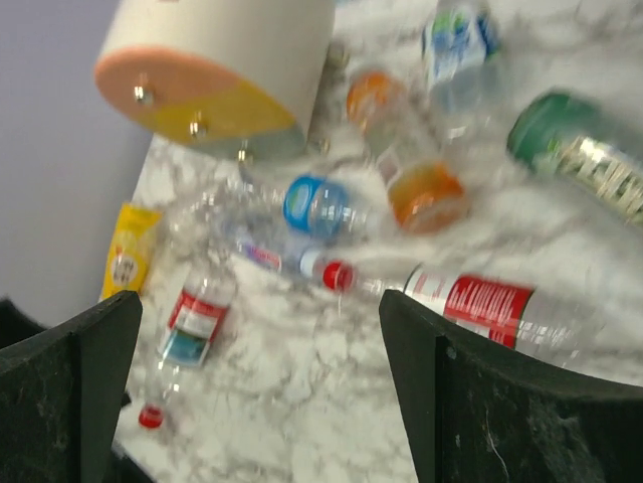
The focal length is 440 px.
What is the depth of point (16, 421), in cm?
7.7
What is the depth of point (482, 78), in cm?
36.9
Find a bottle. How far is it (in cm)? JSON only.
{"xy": [426, 195], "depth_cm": 37.2}
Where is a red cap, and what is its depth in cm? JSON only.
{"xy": [338, 276], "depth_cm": 43.1}
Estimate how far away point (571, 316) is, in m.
0.328
